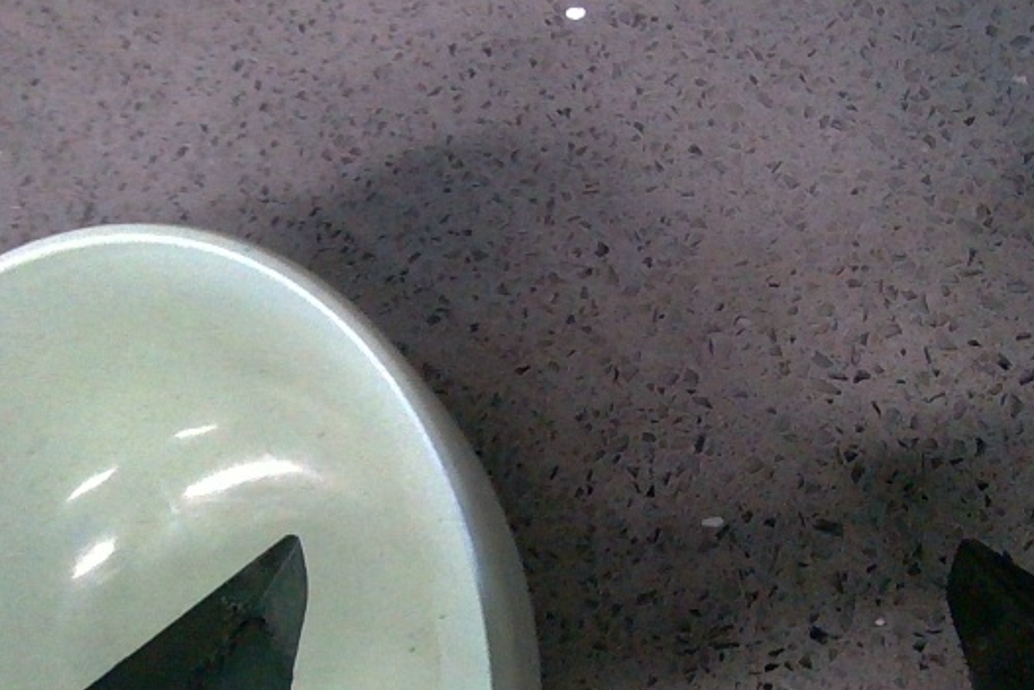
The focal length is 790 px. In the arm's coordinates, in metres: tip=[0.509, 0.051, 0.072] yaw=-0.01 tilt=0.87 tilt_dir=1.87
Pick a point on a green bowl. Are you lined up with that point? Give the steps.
Green bowl: at (154, 494)
Going straight down, the gripper lands at: (654, 572)
Offset right in the image ≈ -0.093 m
Offset up in the image ≈ 0.013 m
Image right, in the arm's axes = (cos(yaw), sin(yaw)) = (cos(-0.01), sin(-0.01)) = (1.000, -0.010)
Image up, in the arm's axes = (-sin(yaw), cos(yaw)) = (0.010, 1.000)
Move = offset right × image right + offset up × image up = -0.093 × (1.000, -0.010) + 0.013 × (0.010, 1.000) = (-0.093, 0.014) m
Goal = tip + move = (0.509, 0.051) + (-0.093, 0.014) = (0.416, 0.065) m
Length of the move = √((-0.093)² + 0.014²) = 0.094 m
Lined up (within 0.02 m)? 0.094 ≥ 0.02, so no
